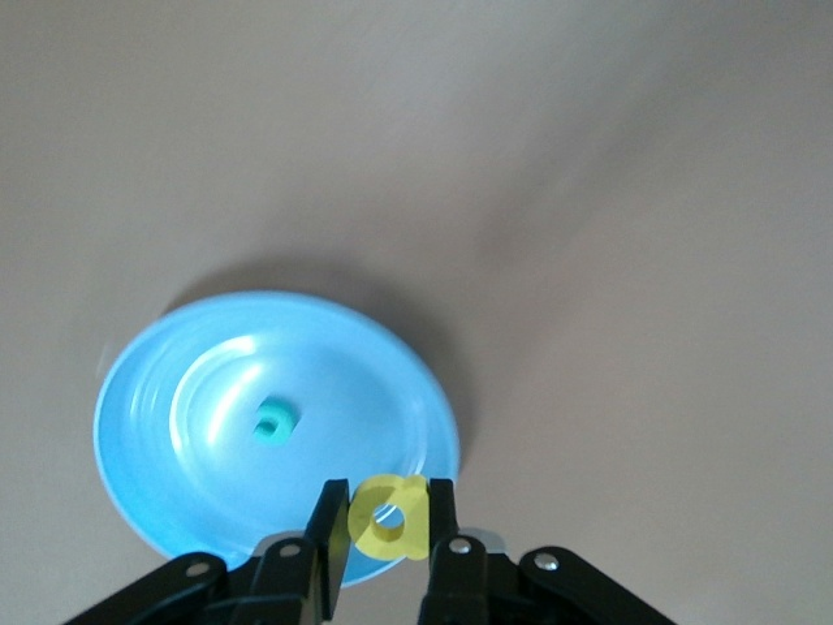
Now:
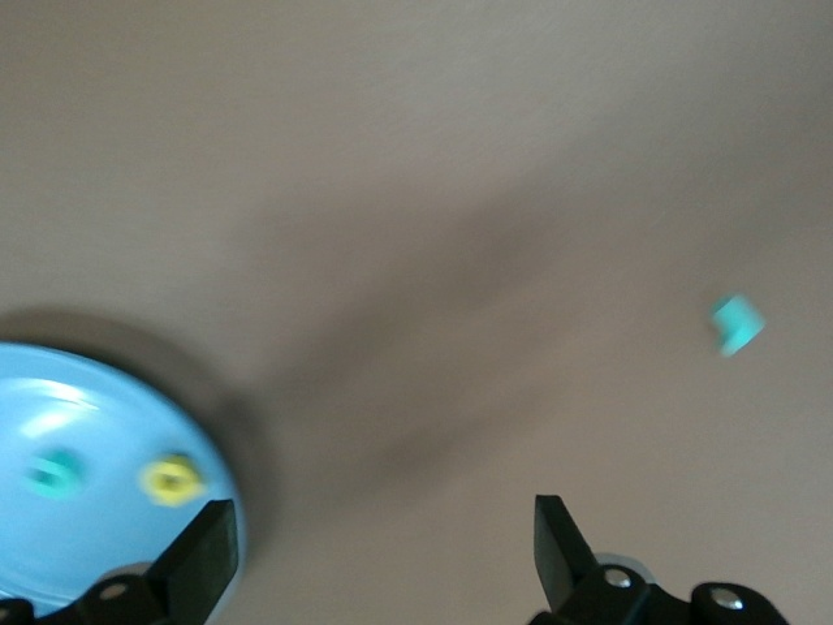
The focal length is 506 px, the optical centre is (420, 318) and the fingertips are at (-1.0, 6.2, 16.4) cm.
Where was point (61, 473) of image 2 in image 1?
[276, 417]
